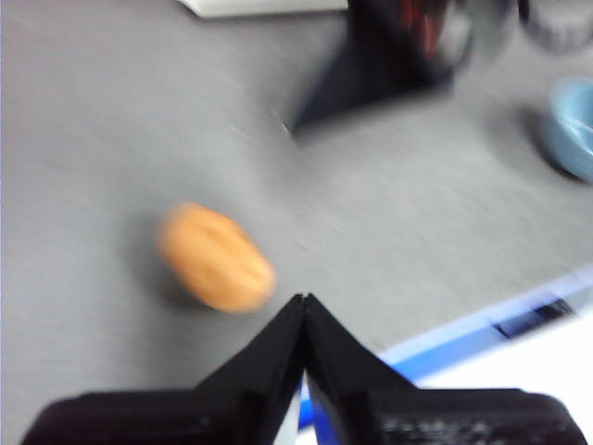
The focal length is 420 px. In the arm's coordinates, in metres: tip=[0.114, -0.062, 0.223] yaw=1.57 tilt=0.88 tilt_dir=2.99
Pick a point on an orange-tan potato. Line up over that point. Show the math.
Orange-tan potato: pixel (215, 259)
Going straight down, the gripper lands at: (255, 406)
Offset right in the image ≈ -0.037 m
Offset up in the image ≈ 0.092 m
Image right, in the arm's axes = (cos(yaw), sin(yaw)) = (cos(1.57), sin(1.57)) = (0.001, 1.000)
Image up, in the arm's axes = (-sin(yaw), cos(yaw)) = (-1.000, 0.001)
Move = offset right × image right + offset up × image up = -0.037 × (0.001, 1.000) + 0.092 × (-1.000, 0.001) = (-0.092, -0.037) m
Goal = tip + move = (0.114, -0.062) + (-0.092, -0.037) = (0.022, -0.099) m
Distance to move = √((-0.092)² + (-0.037)²) = 0.099 m
Lined up to begin with (within 0.02 m)? 0.099 ≥ 0.02, so no
